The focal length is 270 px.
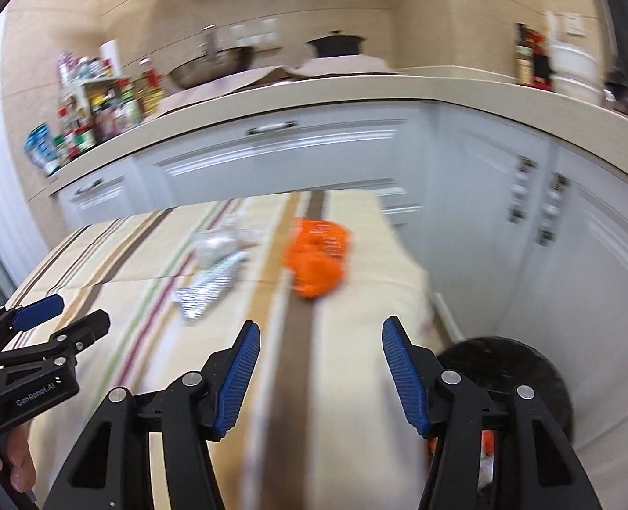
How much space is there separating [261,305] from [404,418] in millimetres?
147

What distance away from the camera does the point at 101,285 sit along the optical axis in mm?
286

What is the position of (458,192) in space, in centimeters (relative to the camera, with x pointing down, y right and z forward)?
(-15.5, 35.3, 57.9)

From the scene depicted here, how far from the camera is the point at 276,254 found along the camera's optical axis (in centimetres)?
28.9

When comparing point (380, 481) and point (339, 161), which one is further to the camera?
point (339, 161)

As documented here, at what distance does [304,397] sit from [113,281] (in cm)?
30.5

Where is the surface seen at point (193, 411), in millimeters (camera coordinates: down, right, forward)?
(45, -35, 63)

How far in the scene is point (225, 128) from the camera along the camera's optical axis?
0.58m

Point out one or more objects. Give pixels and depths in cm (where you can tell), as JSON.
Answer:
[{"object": "silver foil wrapper", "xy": [205, 293], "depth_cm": 22.7}, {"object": "clear plastic bag", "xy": [220, 243]}, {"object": "crumpled orange bag", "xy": [319, 256], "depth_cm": 21.4}, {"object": "black bin", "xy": [506, 359], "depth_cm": 33.1}]

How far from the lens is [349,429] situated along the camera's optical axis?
5.20 inches

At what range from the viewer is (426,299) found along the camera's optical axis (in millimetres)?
231

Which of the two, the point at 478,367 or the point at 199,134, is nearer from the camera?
the point at 478,367

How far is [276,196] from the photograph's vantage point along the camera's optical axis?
0.42 meters

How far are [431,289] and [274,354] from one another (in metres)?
0.81

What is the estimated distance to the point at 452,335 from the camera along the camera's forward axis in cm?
70.3

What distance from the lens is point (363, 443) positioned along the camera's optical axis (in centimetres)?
12.3

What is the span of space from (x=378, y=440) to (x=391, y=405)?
25 millimetres

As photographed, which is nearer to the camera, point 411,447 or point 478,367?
point 411,447
